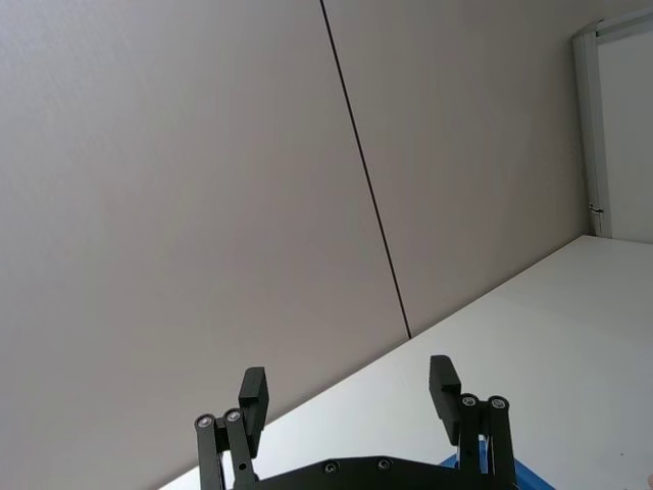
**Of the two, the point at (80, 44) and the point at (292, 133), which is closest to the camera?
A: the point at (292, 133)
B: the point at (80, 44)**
B

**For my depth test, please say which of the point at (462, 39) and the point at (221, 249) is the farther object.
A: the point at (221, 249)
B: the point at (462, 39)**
B

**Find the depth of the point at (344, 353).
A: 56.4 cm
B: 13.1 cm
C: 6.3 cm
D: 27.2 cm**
A

